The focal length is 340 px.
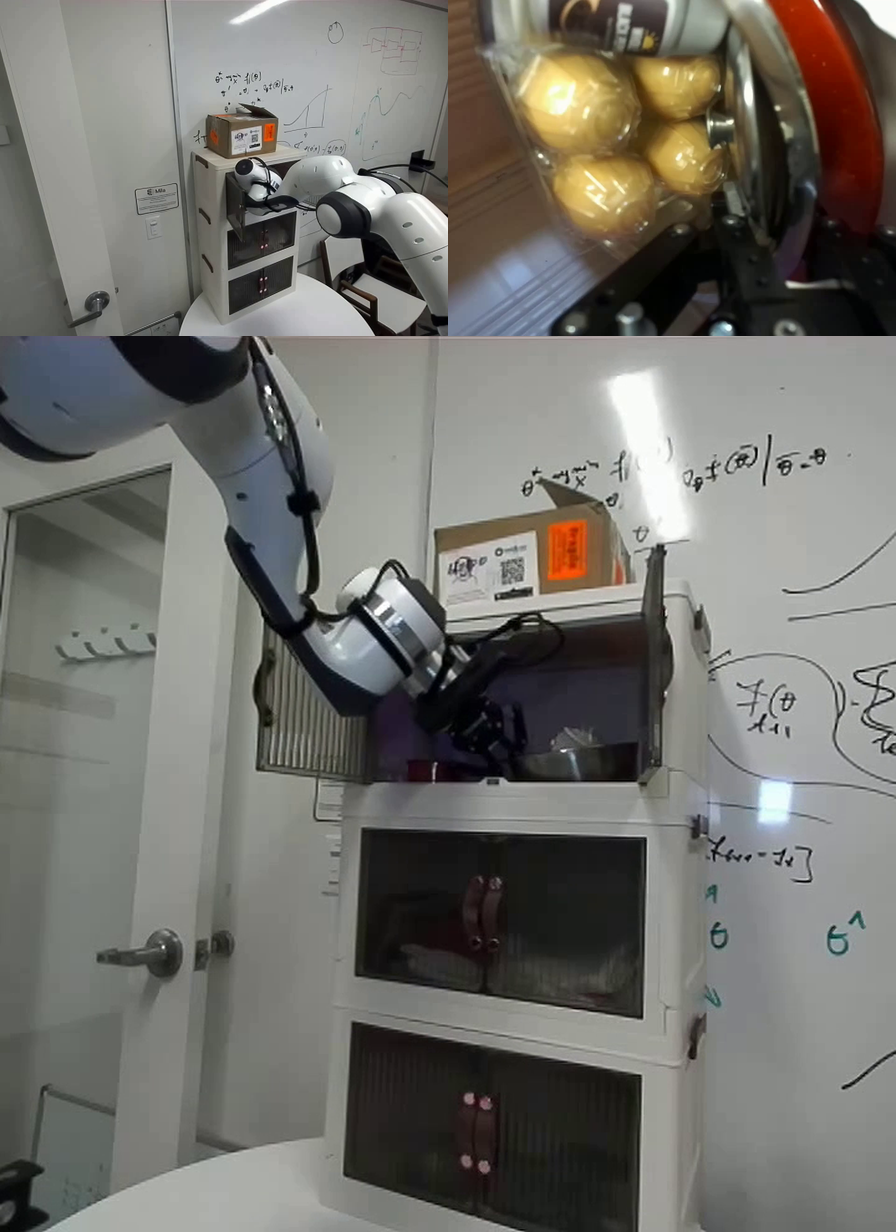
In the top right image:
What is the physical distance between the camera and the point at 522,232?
29.9 centimetres

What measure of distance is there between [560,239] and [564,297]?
4.8cm

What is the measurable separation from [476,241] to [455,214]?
0.028m

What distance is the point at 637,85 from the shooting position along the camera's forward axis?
0.137m

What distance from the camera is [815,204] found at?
4.55 inches

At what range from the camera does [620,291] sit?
9.2cm

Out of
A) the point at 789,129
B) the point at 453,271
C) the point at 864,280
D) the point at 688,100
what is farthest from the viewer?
the point at 453,271

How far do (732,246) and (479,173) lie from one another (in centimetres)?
26.9

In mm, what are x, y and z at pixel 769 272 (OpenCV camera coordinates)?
(27, 28, 91)

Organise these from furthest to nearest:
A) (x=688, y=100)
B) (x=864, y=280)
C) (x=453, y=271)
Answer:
(x=453, y=271), (x=688, y=100), (x=864, y=280)

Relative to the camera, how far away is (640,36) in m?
0.112

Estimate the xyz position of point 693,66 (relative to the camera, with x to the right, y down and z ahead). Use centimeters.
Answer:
(0.8, -3.9, 13.0)

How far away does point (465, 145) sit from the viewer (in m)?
0.286

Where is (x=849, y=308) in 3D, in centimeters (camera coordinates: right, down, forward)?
(4.6, 3.6, 8.6)

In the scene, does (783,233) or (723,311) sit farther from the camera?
(783,233)

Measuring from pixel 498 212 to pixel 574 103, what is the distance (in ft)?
0.725

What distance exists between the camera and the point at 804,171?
0.111 m

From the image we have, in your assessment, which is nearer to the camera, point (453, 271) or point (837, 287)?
point (837, 287)

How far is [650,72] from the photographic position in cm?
13.4

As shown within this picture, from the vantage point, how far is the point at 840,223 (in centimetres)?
12.3

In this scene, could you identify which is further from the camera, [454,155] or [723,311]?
[454,155]

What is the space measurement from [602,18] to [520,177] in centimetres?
24.2
